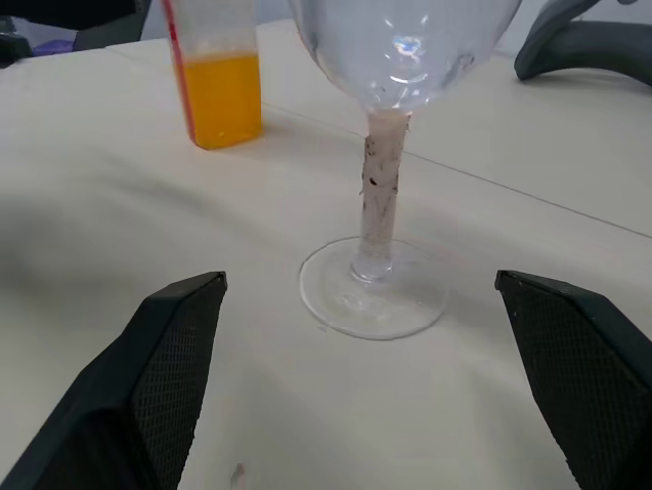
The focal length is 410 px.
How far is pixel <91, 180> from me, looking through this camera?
I'd estimate 26.4 cm.

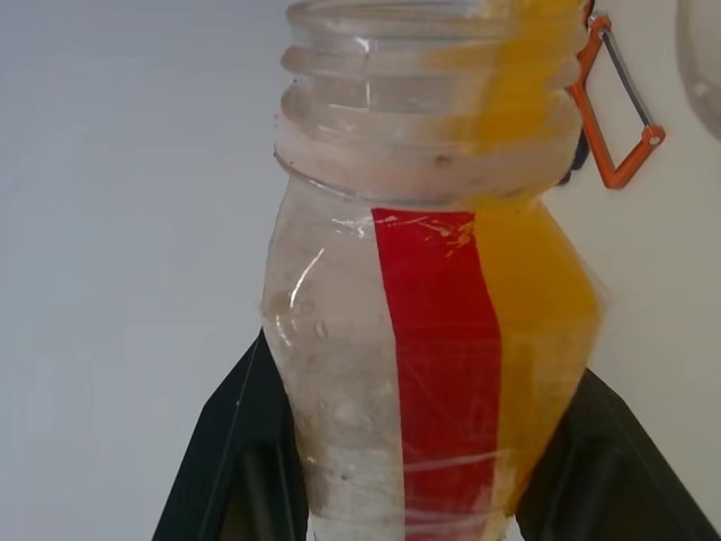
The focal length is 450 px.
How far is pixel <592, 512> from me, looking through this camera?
I'd estimate 6.4 cm.

